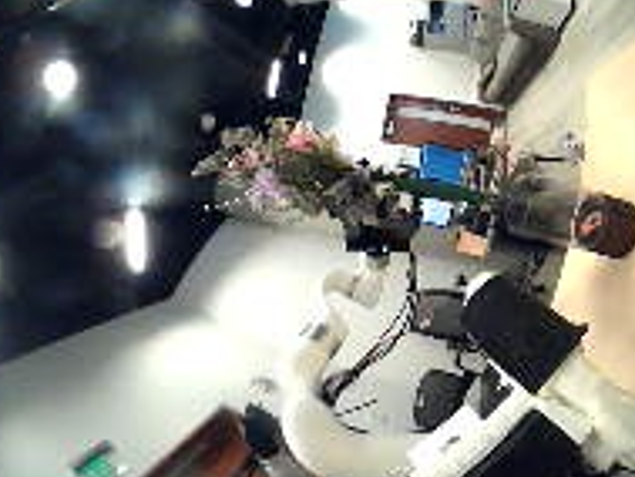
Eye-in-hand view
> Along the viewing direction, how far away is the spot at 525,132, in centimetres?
Around 226.3 cm.
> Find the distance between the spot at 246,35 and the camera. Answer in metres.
About 3.084 m.
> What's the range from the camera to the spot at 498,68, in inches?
That's 90.8 in.
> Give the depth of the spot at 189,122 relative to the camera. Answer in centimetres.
Depth: 281.9 cm.
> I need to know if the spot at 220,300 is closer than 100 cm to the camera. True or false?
False
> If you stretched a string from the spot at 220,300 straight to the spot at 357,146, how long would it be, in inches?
The distance is about 120.3 in.
